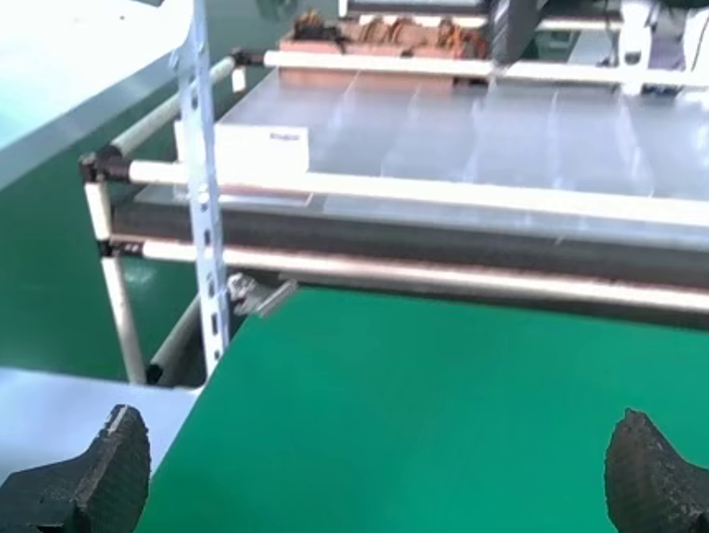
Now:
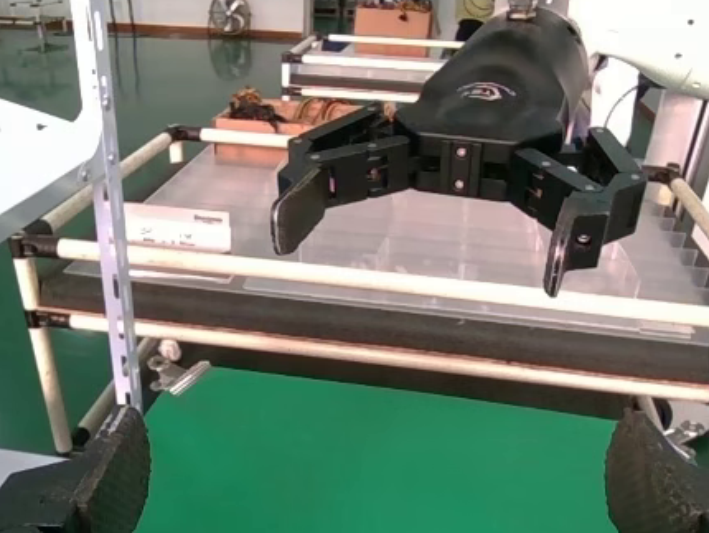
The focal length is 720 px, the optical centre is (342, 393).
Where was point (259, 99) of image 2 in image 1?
[323, 22]
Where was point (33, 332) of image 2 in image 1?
[106, 262]
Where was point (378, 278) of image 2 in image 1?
[468, 191]
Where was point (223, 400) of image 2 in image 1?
[310, 323]
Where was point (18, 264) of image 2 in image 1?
[90, 190]
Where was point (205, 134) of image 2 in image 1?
[269, 58]
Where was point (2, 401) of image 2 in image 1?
[68, 345]
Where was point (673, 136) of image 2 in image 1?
out of view
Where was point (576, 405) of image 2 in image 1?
[683, 328]
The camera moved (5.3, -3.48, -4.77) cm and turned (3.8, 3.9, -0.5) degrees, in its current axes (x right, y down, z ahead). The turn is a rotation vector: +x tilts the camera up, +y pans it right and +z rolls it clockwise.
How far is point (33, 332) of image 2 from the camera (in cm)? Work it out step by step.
In image 1: (106, 262)
Lens distortion: small
With the camera's turn undone = (106, 262) rotated by (-3.8, -3.9, 0.5) degrees = (54, 306)
Disparity in y = 306 - 332 = -26 px
Pixels from centre = 306 - 393 = -87 px
Depth = (focal length · move down - pixels from centre · move ahead) / disparity = (720 · (-3.48) - (-87) · (-4.77)) / (-26) = (-2505.6 - 414.99) / (-26) = -2920.59 / (-26) = 112.3 cm
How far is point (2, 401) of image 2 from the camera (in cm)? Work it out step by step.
In image 1: (68, 345)
Lens distortion: small
With the camera's turn undone = (68, 345) rotated by (-3.8, -3.9, 0.5) degrees = (11, 389)
Disparity in y = 389 - 401 = -12 px
Pixels from centre = 389 - 393 = -4 px
Depth = (focal length · move down - pixels from centre · move ahead) / disparity = (720 · (-3.48) - (-4) · (-4.77)) / (-12) = (-2505.6 - 19.08) / (-12) = -2524.68 / (-12) = 210.4 cm
